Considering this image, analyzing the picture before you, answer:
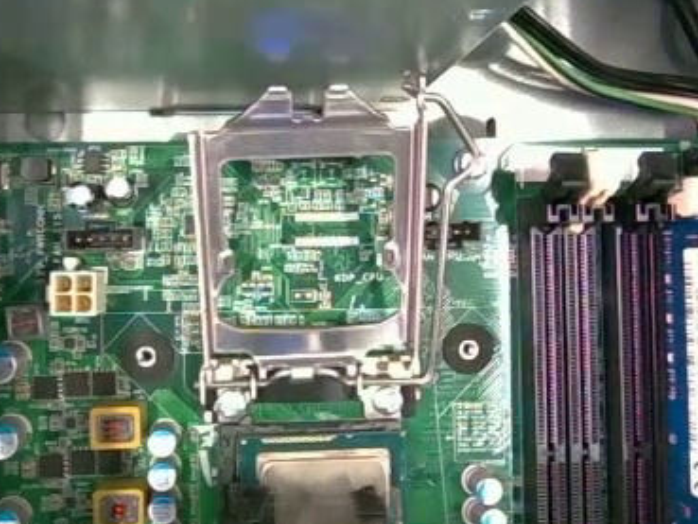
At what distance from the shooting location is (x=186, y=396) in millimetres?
171

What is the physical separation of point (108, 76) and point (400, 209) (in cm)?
6.5

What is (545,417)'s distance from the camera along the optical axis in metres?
0.179

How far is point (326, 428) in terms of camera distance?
173 mm

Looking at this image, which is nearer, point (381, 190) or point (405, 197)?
point (405, 197)

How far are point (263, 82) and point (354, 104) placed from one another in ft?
0.064

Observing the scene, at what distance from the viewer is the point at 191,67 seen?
5.35 inches

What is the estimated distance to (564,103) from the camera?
191 mm

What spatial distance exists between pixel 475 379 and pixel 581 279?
0.034 metres

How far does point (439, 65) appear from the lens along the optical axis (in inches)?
5.60

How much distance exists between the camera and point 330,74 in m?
0.146

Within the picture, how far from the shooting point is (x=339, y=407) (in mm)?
176

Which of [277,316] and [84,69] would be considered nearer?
[84,69]

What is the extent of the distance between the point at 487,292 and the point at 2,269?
0.113m

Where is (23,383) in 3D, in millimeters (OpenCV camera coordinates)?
(-74, 28, 166)

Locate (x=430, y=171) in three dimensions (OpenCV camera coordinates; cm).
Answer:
(1.9, -2.2, 17.9)

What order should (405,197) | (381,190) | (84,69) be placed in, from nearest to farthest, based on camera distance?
(84,69) → (405,197) → (381,190)

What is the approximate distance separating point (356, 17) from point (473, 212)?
0.080m

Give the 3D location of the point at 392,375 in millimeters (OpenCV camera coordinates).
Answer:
(10, 26, 174)

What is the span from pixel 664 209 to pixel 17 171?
14.6cm

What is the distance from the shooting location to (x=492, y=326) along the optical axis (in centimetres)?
18.2

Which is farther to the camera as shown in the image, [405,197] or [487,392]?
[487,392]

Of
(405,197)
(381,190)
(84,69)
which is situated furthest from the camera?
(381,190)
